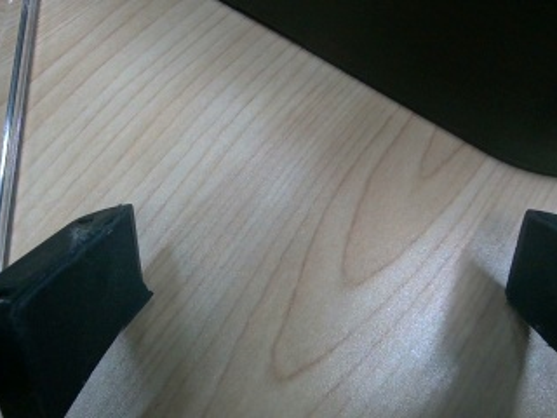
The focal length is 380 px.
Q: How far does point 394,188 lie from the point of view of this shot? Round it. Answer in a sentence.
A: The camera sees point 394,188 at a depth of 11cm.
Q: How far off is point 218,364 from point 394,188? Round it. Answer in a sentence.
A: The real-world distance between point 394,188 and point 218,364 is approximately 7cm.
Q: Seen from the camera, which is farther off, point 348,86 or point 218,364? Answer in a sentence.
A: Of point 348,86 and point 218,364, the one sitting further away is point 348,86.
